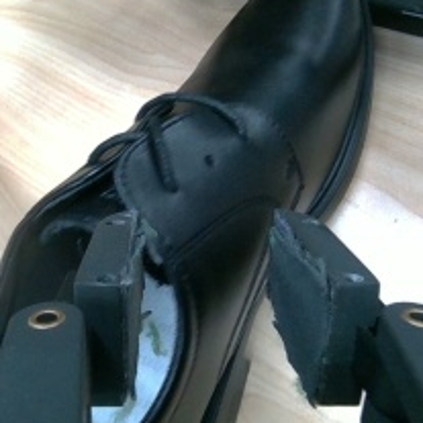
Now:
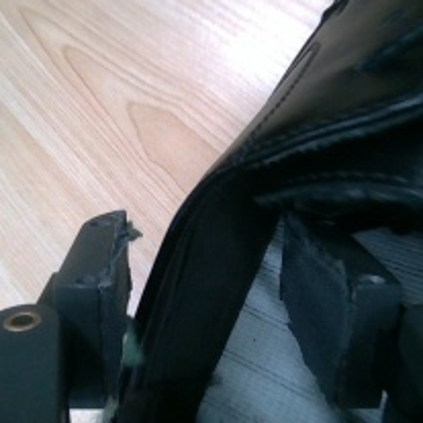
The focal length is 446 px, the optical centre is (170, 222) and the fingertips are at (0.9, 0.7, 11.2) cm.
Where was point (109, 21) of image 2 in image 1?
[28, 146]
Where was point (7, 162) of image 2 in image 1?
out of view
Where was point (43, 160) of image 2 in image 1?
out of view
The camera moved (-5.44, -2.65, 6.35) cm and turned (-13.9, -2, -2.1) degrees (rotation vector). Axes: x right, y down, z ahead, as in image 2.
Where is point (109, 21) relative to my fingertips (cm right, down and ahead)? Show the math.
Same point in image 1: (28, 146)
Lens distortion: small
With the camera's turn undone = (28, 146) rotated by (13.9, 2, 2.1) degrees = (40, 24)
Parallax in x = 40 - 109 = -69 px
Pixels from centre = 40 - 170 = -130 px
Depth = (focal length * move right - pixels from centre * move ahead) / parallax = (446 * (-5.44) - (-130) * 6.35) / (-69) = (-2426.24 - (-825.5)) / (-69) = -1600.74 / (-69) = 23.2 cm
Right of the camera = (x - centre x) * depth / focal length = (109 - 170) * 23.2 / 446 = -3.2 cm
Down from the camera = (y - centre y) * depth / focal length = (21 - 222) * 23.2 / 446 = -10.5 cm
Offset = (right, down, depth) - fingertips = (-3.2, -10.5, 23.2) - (0.9, 0.7, 11.2) = (-4.1, -11.2, 12.0) cm
Between the fingers? no
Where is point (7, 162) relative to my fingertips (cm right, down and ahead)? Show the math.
Same point in image 1: out of view, so can't triangulate
Depth by eye: about 24.2 cm
Right of the camera = (x - centre x) * depth / focal length = (7 - 170) * 24.2 / 446 = -8.8 cm
Down from the camera = (y - centre y) * depth / focal length = (162 - 222) * 24.2 / 446 = -3.3 cm
Offset = (right, down, depth) - fingertips = (-8.8, -3.3, 24.2) - (0.9, 0.7, 11.2) = (-9.7, -4.0, 13.0) cm
Between the fingers? no
